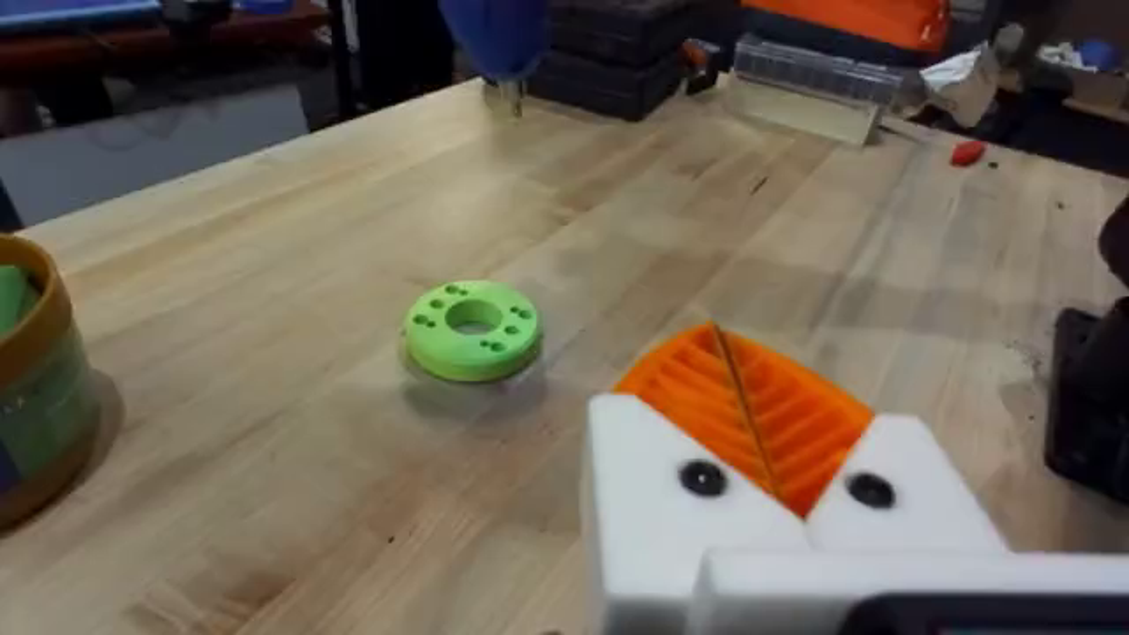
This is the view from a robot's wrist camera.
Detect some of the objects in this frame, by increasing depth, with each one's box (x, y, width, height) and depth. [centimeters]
- orange jar: [0, 236, 99, 291]; 29.4 cm
- black case: [1044, 198, 85, 305]; 39.6 cm
- green plastic ring: [404, 280, 138, 101]; 44.2 cm
- small red object: [951, 141, 35, 27]; 76.1 cm
- clear plastic box: [734, 34, 169, 74]; 76.1 cm
- black case: [527, 51, 156, 71]; 77.6 cm

